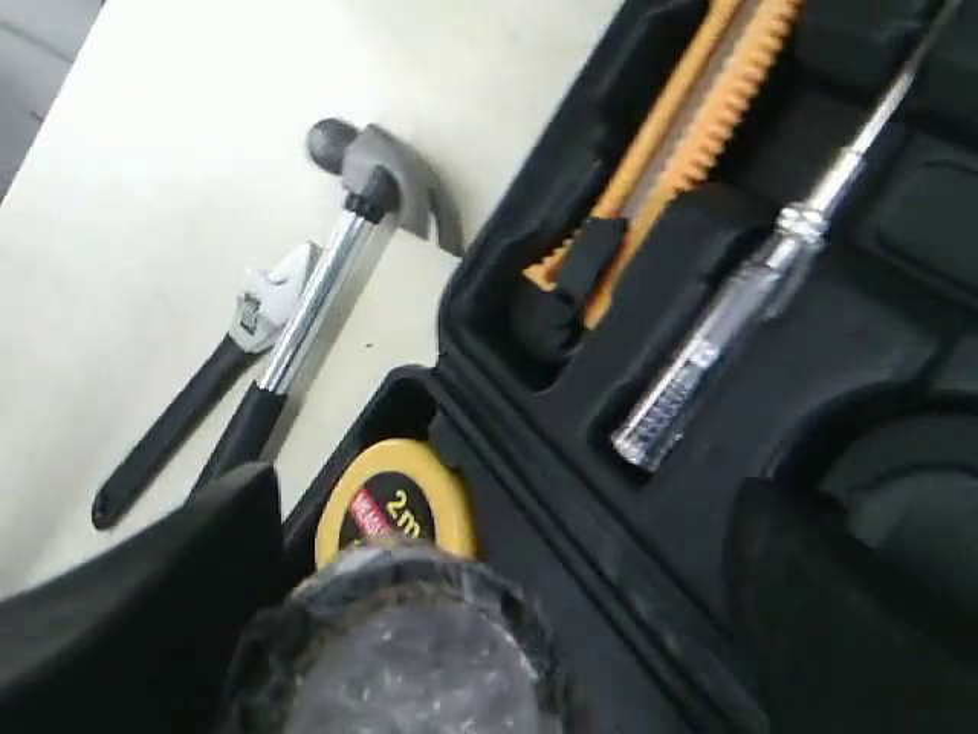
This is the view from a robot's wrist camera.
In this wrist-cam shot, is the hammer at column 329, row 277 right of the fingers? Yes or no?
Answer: no
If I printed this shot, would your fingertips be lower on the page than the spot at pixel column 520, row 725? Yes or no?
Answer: no
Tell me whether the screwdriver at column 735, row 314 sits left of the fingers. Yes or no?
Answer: no
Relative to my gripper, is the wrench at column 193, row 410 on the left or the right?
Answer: left
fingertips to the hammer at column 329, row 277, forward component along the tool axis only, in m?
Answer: 0.194 metres
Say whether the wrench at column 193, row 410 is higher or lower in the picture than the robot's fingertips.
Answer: higher
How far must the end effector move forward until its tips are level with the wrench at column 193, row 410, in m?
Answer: 0.215 metres
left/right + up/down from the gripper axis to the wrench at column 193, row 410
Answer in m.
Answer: left by 0.134 metres, down by 0.079 metres
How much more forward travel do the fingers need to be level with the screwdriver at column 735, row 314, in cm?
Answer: 6.1 centimetres
